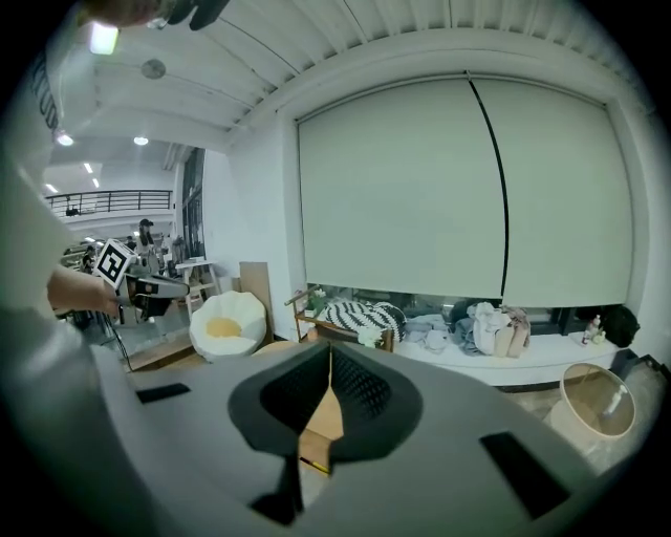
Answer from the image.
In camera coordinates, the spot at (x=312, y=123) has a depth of 135 cm.
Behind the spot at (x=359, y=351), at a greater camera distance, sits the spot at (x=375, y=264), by 119 cm.
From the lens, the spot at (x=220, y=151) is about 178 cm away.
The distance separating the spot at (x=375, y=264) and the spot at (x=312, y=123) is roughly 160 cm.
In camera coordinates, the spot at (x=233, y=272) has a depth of 218 cm.
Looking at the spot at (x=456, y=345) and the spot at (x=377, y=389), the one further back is the spot at (x=456, y=345).
